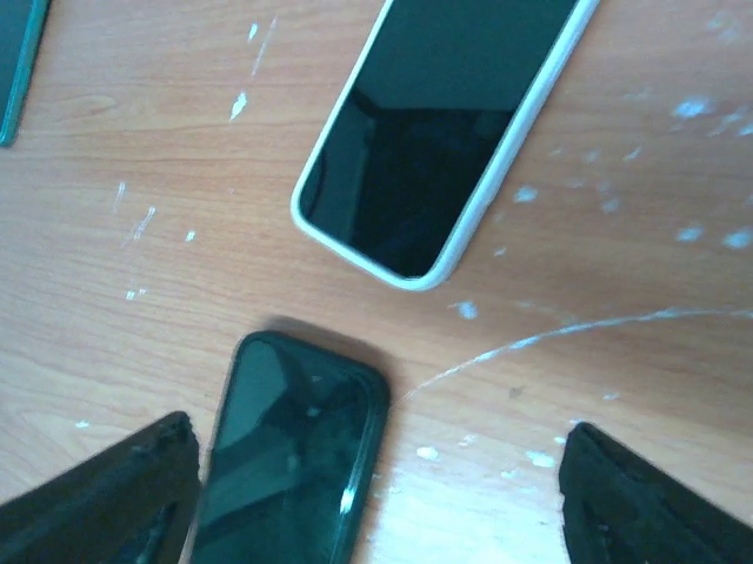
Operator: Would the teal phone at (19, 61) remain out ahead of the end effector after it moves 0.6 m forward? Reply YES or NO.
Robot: NO
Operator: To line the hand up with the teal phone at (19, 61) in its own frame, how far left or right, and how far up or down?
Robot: You'd move 25.2 cm to the left and 6.1 cm up.
